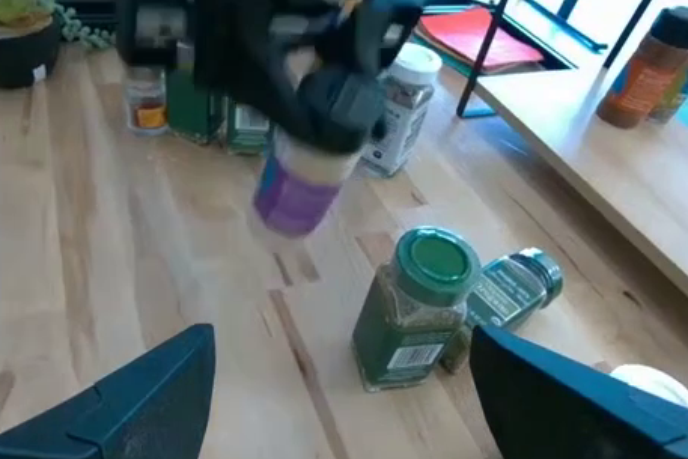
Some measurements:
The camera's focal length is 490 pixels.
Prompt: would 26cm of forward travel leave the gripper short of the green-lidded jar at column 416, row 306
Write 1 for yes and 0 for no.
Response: 0

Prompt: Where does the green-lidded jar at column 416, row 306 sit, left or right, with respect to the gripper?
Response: The green-lidded jar at column 416, row 306? right.

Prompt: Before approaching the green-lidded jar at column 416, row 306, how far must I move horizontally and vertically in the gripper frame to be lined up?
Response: It's 4.9cm right and 5.3cm down in the gripper's frame.

